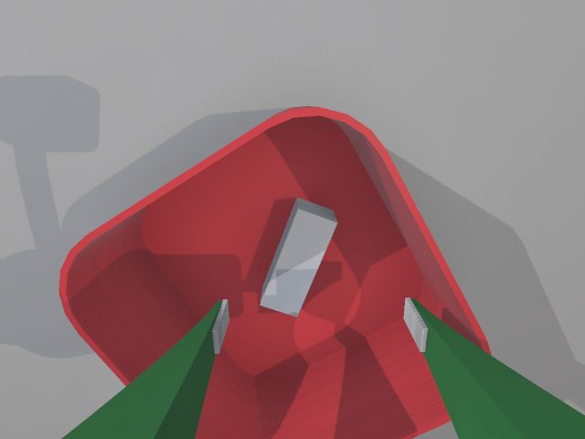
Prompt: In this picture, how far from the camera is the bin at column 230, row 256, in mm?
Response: ~236 mm

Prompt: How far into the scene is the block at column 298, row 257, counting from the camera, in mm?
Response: ~208 mm

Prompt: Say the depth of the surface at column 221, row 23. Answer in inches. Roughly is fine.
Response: ~8 in

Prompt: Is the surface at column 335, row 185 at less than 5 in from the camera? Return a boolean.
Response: False

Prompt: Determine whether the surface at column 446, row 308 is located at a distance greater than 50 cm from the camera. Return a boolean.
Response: False

